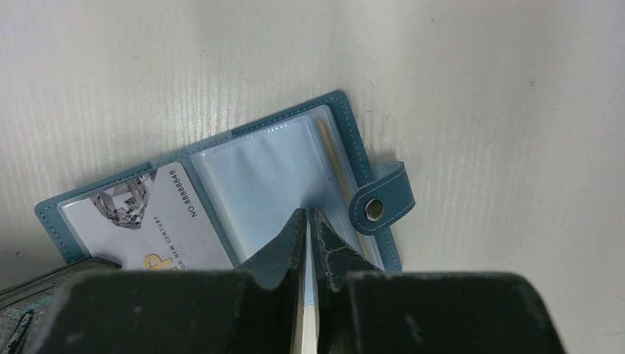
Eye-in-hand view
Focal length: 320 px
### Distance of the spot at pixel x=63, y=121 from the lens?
6.2 in.

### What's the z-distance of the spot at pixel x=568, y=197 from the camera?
6.4 in.

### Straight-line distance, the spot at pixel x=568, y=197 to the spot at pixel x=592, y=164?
0.8 in.

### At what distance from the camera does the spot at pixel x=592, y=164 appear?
6.2 in.

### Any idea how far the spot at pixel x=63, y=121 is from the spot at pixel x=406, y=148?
6.7 in.

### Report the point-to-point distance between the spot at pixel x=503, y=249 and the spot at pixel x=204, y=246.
6.2 in.

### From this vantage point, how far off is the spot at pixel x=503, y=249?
6.7 in.

